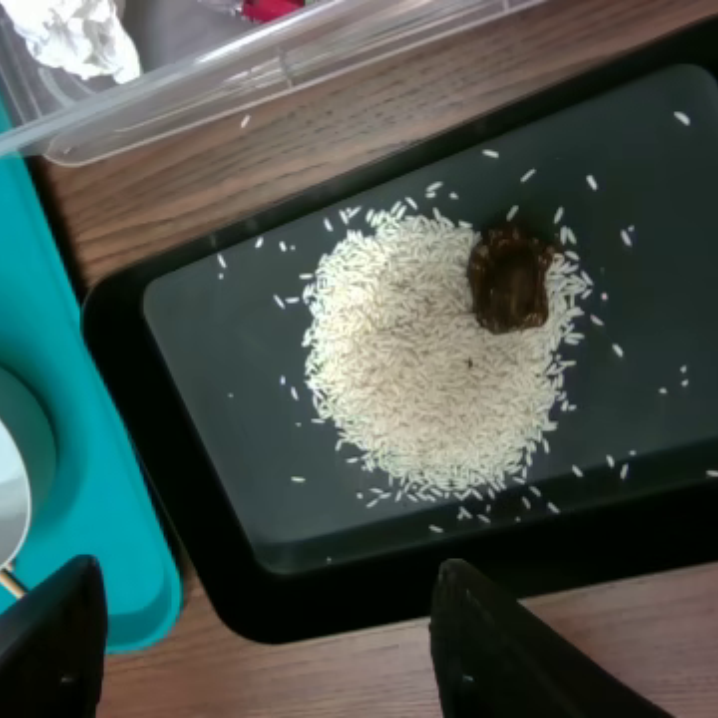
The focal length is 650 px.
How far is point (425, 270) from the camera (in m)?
0.269
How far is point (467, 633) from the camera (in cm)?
7.9
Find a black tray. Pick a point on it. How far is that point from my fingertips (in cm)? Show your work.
Where the fingertips would meet: at (264, 594), depth: about 9.5 cm
Black tray: at (318, 565), depth: about 32.9 cm
Ahead = object depth - fingertip depth = 32.9 - 9.5 = 23.4 cm
Right of the fingertips: about 2.7 cm
Down from the fingertips: about 7.1 cm
Total distance = sqrt(ahead^2 + right^2 + down^2) = sqrt(23.4^2 + 2.7^2 + 7.1^2) = 24.6 cm
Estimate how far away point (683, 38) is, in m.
0.207
